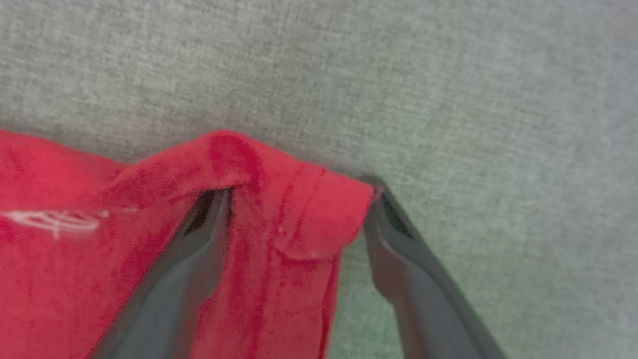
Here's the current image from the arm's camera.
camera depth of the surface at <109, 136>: 3.0 inches
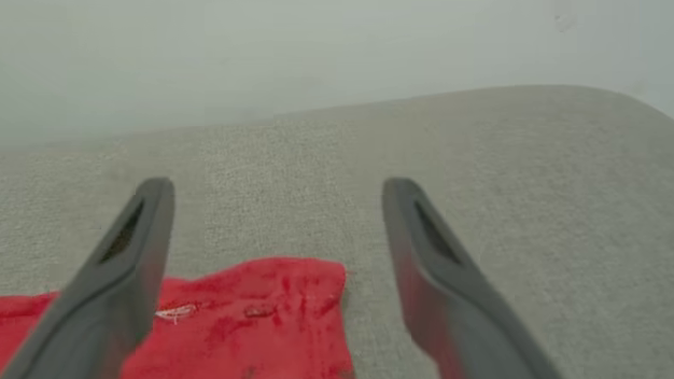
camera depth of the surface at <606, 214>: 11.9 inches
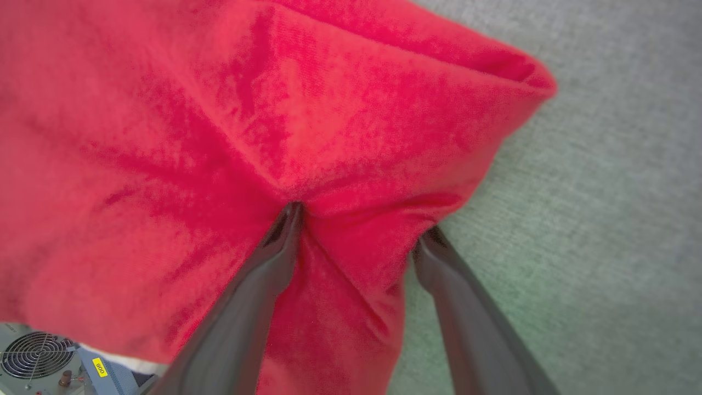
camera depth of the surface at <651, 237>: 2.9 inches
